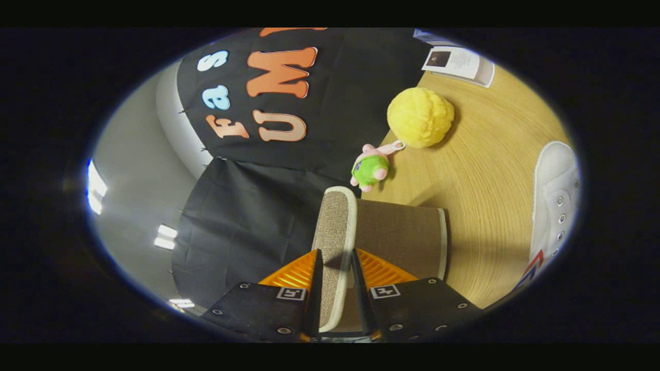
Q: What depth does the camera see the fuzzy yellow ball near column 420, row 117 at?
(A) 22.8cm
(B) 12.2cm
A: (A)
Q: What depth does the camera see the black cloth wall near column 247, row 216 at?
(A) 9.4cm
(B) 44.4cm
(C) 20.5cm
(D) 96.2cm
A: (D)
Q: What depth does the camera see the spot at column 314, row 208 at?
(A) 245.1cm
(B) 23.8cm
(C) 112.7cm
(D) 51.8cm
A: (C)
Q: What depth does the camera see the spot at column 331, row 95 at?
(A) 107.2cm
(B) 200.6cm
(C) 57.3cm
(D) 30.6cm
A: (C)
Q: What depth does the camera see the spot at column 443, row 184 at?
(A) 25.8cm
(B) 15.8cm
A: (A)
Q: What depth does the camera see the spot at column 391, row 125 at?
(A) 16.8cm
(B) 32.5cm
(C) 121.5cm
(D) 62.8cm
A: (B)
